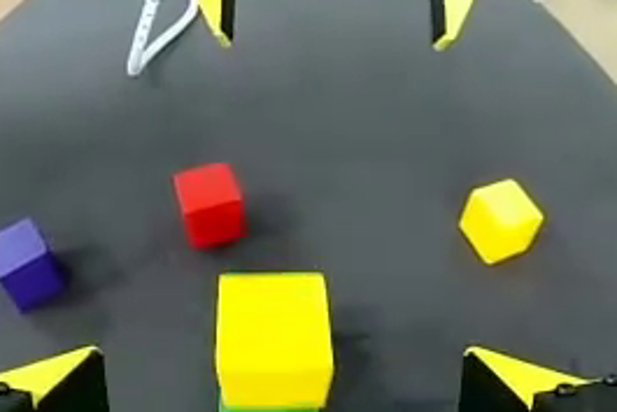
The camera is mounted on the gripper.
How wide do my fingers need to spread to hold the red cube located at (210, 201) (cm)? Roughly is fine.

Close to 3 cm.

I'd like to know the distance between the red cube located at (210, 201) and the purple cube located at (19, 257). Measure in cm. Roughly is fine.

About 10 cm apart.

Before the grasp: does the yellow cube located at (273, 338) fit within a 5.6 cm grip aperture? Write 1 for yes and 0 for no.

1

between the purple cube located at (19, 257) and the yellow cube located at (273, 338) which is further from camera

Probably the purple cube.

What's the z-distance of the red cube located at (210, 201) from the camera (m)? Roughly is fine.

Roughly 0.24 m from the viewpoint.

